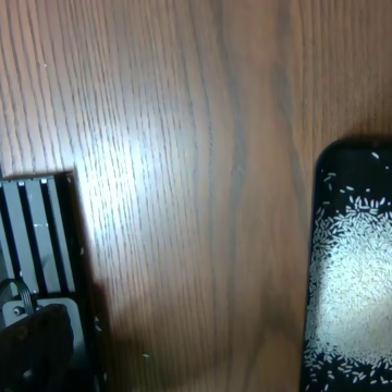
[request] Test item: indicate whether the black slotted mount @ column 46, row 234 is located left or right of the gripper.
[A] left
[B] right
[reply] A
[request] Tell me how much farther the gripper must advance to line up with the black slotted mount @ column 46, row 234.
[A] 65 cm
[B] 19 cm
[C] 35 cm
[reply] B
